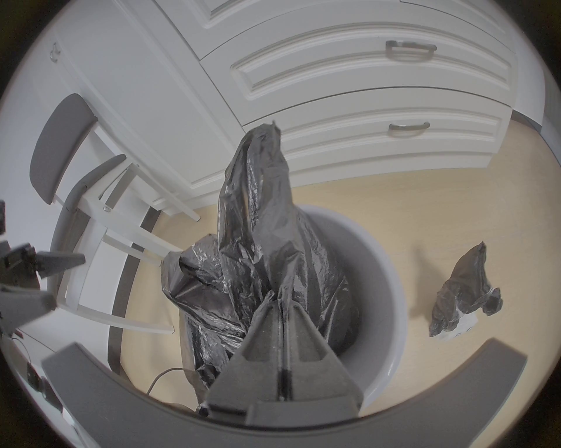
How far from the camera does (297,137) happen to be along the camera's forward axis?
1.134 ft

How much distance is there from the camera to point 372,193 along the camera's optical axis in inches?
15.41

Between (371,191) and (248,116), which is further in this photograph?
(371,191)

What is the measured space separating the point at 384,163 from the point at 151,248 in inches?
24.46

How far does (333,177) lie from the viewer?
457 millimetres

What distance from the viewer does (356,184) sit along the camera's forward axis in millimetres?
429

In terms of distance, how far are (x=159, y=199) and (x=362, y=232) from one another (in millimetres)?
917

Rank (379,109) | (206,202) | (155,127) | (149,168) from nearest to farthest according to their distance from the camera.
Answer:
(379,109) → (155,127) → (149,168) → (206,202)

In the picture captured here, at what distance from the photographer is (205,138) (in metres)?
0.362

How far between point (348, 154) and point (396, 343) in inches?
16.16

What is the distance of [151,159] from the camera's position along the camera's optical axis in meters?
0.427

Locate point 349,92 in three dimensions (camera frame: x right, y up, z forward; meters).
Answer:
(0.140, 0.268, 0.228)

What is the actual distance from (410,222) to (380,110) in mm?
275

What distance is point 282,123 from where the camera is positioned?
0.316m

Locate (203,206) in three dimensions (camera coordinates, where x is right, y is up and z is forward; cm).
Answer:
(-38.2, 8.7, 70.0)

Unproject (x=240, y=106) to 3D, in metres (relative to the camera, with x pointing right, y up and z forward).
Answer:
(-0.091, 0.267, 0.284)

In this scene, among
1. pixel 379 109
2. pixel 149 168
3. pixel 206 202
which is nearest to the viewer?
pixel 379 109

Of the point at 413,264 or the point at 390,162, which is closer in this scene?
the point at 413,264

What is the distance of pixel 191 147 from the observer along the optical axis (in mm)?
389

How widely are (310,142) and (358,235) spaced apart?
0.315m

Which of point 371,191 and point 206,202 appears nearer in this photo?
point 371,191

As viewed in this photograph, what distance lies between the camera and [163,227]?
81.5 cm

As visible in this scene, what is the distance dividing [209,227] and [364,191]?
0.597 m
